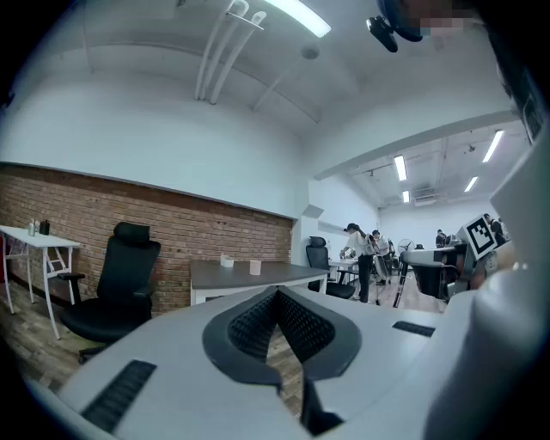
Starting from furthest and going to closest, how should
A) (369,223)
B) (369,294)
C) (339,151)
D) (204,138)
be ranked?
(369,223) → (369,294) → (339,151) → (204,138)

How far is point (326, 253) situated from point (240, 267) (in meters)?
1.43

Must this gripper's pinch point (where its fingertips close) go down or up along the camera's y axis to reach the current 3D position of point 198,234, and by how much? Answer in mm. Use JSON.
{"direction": "down", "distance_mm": 101}

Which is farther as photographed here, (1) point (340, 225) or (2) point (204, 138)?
(1) point (340, 225)

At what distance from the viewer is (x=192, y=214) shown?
4.197ft

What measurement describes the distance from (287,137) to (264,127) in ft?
1.68

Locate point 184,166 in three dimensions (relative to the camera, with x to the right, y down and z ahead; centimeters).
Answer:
(-96.8, -57.4, 115.7)

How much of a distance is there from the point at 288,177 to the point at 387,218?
5.50m

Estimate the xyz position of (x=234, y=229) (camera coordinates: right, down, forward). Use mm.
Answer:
(-506, 111, 1549)

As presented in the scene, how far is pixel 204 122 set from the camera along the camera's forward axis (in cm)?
130.7

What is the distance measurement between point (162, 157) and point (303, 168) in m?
2.10

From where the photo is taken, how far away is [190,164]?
3.928 feet

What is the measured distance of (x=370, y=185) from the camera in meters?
3.86

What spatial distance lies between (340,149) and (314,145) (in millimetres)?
602

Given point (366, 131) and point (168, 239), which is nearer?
point (168, 239)

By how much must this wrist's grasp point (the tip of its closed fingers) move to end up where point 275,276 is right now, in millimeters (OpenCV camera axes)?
(-8, 382, 844)

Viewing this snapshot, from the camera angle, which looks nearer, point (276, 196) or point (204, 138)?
point (204, 138)

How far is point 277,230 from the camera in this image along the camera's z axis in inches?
76.17

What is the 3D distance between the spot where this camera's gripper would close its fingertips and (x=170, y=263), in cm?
149.6

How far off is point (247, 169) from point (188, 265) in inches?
52.74

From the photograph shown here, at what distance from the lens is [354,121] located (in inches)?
59.49

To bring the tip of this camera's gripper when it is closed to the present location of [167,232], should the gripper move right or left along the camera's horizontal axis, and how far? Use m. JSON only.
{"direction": "left", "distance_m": 1.117}

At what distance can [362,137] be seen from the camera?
4.670ft

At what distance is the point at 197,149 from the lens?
124.9 cm

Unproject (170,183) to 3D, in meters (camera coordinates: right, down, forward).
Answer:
(-1.046, -0.366, 1.063)

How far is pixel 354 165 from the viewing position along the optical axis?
1.67m

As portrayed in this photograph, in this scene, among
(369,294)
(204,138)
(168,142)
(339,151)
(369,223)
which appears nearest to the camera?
(168,142)
